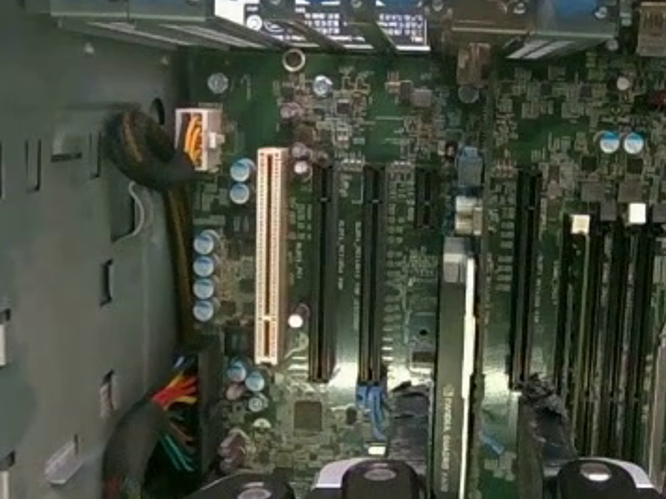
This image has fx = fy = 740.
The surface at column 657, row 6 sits 24 cm from the camera.
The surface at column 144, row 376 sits 30 cm from the camera.
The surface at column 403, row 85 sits 29 cm from the camera.
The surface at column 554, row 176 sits 29 cm from the camera.
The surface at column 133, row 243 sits 28 cm from the camera.
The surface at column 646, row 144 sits 28 cm from the camera.
